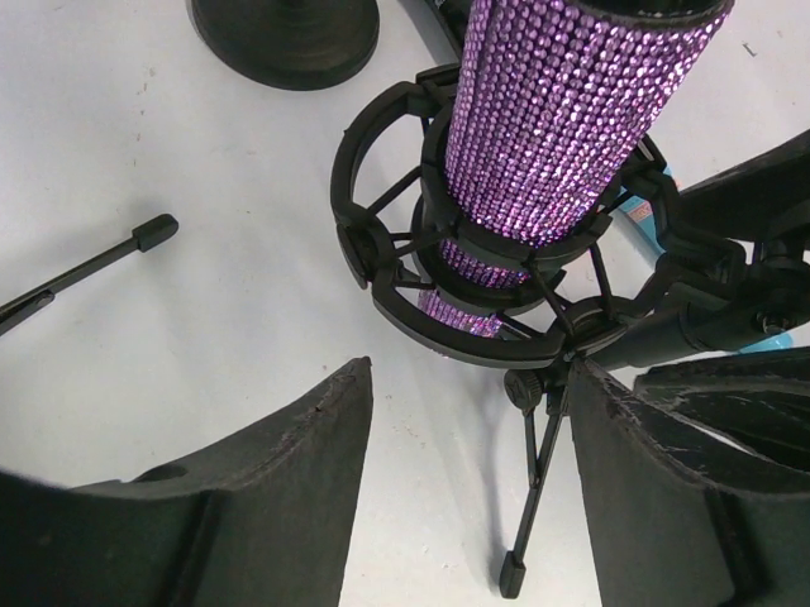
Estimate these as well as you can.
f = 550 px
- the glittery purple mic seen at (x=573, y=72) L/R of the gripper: Right
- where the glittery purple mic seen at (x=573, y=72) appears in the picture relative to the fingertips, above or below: Above
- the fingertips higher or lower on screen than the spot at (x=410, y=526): Higher
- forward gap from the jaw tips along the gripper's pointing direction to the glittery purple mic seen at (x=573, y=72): 0.5 cm
